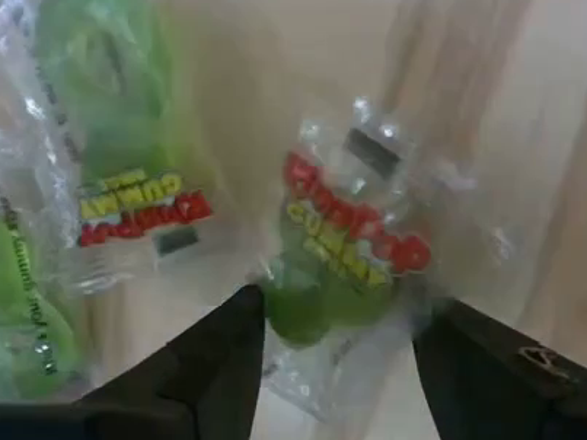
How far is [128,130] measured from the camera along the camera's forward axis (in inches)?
3.90

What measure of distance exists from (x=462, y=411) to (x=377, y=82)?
0.065m

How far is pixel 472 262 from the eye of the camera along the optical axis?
0.110 metres

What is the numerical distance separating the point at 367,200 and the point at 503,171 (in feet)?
0.104

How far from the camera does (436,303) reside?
0.311 feet

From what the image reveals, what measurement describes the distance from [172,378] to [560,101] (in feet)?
0.308

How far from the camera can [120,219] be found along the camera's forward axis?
0.330 feet

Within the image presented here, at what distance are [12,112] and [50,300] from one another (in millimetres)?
43

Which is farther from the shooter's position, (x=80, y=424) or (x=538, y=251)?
(x=538, y=251)

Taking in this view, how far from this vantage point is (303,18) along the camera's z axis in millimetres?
93

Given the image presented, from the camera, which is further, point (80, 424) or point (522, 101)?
point (522, 101)

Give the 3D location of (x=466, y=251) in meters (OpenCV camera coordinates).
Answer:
(0.040, 0.007, 0.109)

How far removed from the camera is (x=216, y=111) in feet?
0.323

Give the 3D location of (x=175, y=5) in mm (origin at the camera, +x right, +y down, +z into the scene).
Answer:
(-23, -42, 92)

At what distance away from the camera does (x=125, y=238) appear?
4.04 inches

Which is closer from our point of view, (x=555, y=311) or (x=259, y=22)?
(x=259, y=22)

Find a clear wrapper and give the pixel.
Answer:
(334,271)

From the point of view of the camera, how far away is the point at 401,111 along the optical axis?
9.9 cm
